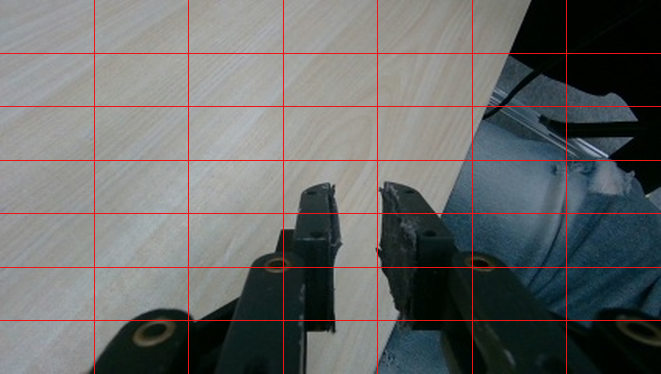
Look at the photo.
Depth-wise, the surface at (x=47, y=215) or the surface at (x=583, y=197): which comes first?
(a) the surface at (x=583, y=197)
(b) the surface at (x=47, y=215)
(b)
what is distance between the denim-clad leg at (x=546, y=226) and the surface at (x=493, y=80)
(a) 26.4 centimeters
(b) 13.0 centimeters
(b)
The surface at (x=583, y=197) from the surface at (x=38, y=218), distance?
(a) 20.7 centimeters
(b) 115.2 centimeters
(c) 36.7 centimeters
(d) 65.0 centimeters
(c)
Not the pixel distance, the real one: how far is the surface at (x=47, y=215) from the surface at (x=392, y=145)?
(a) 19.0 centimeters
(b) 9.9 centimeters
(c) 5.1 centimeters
(a)
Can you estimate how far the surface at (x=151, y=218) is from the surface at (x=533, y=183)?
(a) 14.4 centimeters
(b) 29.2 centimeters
(b)
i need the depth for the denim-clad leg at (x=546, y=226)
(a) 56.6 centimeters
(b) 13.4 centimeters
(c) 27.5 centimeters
(c)
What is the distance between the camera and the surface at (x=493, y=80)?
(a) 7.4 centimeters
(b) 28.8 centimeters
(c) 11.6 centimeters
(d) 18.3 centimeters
(b)
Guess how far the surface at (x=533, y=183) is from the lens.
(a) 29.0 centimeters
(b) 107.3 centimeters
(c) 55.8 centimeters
(a)
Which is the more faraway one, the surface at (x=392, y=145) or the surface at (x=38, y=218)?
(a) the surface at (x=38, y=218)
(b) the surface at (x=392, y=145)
(b)
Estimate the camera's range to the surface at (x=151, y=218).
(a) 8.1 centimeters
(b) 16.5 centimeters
(b)
